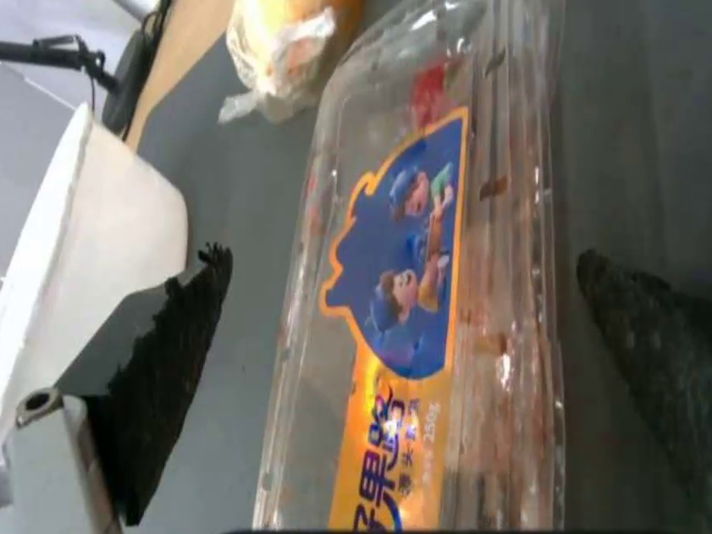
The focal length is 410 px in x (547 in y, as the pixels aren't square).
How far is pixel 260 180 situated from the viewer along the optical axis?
279mm

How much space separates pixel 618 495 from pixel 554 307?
4.2 cm

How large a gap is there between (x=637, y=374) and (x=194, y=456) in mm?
230

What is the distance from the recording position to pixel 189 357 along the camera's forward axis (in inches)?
4.01

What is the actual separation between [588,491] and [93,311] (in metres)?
0.298

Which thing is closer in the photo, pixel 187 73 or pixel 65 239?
pixel 65 239

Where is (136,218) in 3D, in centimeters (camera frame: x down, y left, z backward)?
(-2.8, 16.8, -31.9)

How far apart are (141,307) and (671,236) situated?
136 millimetres

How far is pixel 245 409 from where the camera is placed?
8.66 inches

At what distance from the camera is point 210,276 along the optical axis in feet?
0.376

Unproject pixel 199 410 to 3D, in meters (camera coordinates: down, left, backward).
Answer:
(0.065, 0.094, -0.252)

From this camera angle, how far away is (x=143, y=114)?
62.1 centimetres

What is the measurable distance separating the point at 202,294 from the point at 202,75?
39.5 cm

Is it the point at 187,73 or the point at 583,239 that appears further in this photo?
the point at 187,73

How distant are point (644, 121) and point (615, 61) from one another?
0.067ft

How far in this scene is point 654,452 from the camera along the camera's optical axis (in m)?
0.101

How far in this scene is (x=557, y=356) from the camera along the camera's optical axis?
12.2 centimetres

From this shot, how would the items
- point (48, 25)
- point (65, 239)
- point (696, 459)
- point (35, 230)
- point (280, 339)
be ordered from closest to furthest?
point (696, 459) < point (280, 339) < point (65, 239) < point (35, 230) < point (48, 25)

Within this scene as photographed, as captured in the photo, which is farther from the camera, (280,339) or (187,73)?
(187,73)

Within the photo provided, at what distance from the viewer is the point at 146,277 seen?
0.317 meters

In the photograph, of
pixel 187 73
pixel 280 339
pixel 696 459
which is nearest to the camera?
pixel 696 459

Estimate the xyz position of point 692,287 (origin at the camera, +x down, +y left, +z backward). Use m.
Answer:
(0.004, -0.088, -0.104)

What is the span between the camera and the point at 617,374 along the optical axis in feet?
0.364
